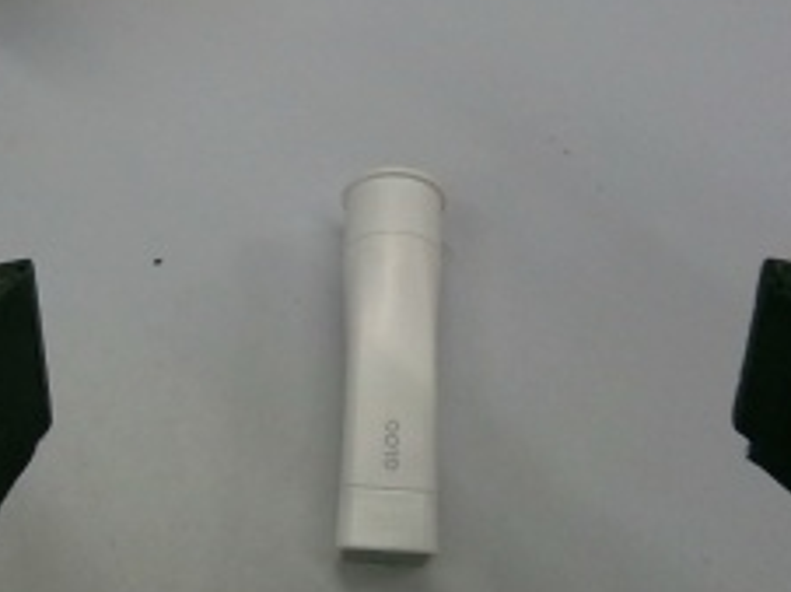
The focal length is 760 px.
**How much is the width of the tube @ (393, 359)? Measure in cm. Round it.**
2 centimetres

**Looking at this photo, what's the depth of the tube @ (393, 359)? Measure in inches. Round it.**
6 inches

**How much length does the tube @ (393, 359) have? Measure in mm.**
88 millimetres

